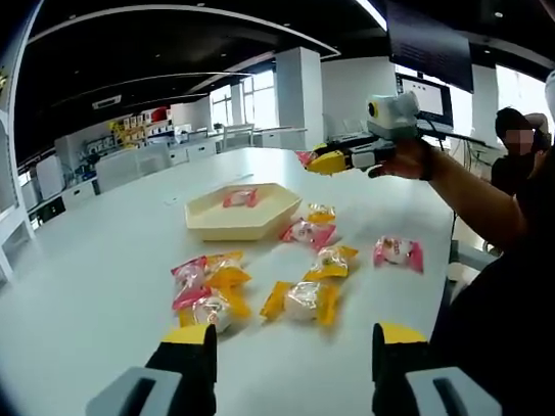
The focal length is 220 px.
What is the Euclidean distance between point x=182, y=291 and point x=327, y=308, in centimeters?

15.0

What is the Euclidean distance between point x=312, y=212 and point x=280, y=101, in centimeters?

428.1

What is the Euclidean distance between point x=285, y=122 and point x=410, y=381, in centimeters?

443.9

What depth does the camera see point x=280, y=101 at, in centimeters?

404.2

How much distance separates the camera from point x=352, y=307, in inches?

7.3

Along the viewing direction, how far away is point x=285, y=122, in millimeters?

4107

